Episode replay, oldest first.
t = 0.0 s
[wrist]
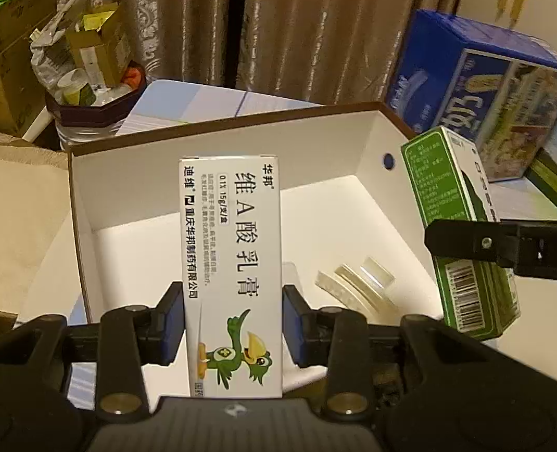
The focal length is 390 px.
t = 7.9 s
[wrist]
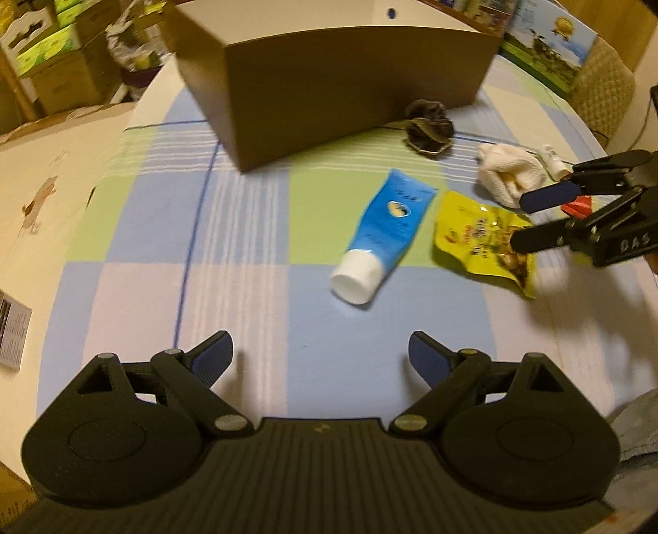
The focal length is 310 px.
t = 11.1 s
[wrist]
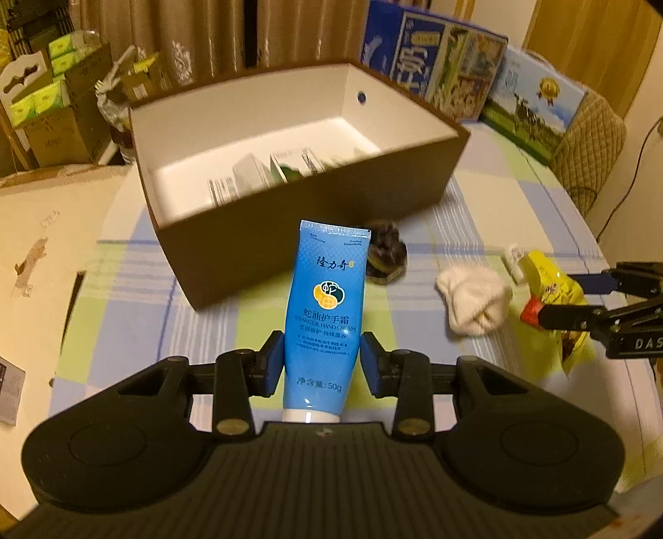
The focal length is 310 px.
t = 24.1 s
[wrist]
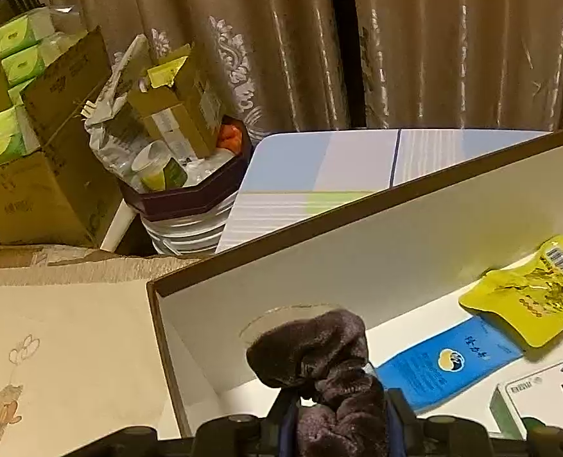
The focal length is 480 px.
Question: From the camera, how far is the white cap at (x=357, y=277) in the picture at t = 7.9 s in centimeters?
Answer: 18.2 cm.

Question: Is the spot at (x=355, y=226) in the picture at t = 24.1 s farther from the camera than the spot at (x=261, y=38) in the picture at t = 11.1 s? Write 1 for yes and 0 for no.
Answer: 0

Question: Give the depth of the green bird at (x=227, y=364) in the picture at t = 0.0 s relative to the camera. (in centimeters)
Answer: 13.3 cm.

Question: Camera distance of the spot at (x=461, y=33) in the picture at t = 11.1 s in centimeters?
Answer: 37.9 cm.

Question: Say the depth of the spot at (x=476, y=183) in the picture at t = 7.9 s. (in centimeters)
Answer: 27.5 cm.

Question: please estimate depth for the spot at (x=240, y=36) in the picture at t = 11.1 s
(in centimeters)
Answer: 111.6 cm.

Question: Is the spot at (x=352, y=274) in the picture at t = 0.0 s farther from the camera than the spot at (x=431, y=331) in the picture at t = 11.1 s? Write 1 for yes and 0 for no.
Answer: 1

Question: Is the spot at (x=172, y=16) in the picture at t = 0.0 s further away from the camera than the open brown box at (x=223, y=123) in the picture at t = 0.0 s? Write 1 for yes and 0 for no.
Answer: 1

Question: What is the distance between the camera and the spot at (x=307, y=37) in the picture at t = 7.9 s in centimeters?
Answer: 16.7 cm.

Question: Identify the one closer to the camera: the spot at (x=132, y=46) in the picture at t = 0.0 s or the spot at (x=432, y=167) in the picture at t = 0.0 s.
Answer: The spot at (x=432, y=167) in the picture at t = 0.0 s.

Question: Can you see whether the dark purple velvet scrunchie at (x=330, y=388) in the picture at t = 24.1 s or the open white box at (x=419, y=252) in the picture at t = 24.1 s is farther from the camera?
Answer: The open white box.

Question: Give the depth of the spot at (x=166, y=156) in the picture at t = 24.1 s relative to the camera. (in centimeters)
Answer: 92.6 cm.

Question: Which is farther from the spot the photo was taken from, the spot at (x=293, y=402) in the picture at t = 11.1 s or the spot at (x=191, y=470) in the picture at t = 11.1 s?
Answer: The spot at (x=293, y=402) in the picture at t = 11.1 s.

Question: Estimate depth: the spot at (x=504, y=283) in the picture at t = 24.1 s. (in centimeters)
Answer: 31.9 cm.

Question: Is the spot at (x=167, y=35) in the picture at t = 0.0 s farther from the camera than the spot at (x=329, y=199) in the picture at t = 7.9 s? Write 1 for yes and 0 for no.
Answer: 1

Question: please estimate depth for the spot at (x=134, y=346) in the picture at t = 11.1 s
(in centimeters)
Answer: 24.3 cm.

